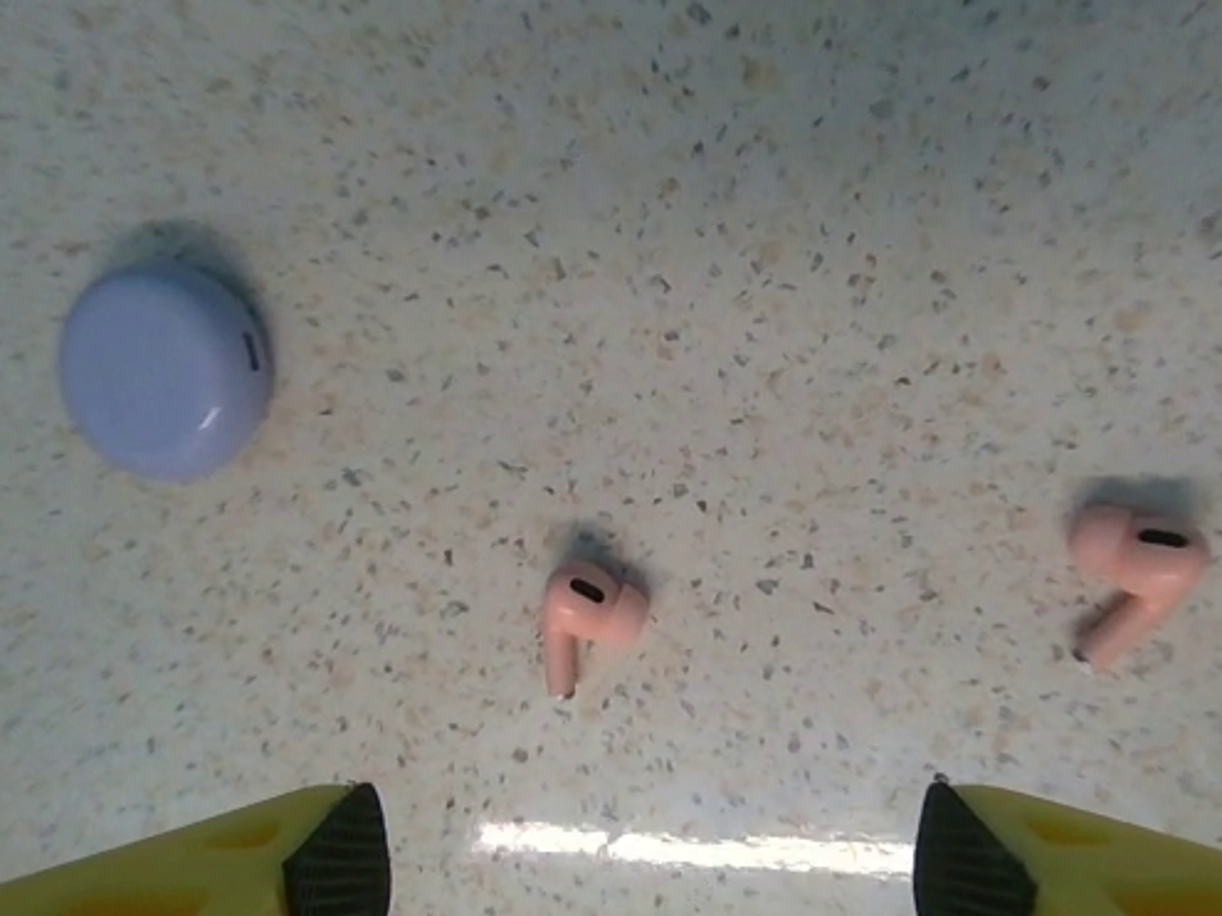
Input: 0.1 m wide hole, the closed pale purple rounded case at (164, 369) pass or not
Answer yes or no.
Output: Yes.
Input: Estimate depth: the closed pale purple rounded case at (164, 369). In m, please.
Output: 0.208
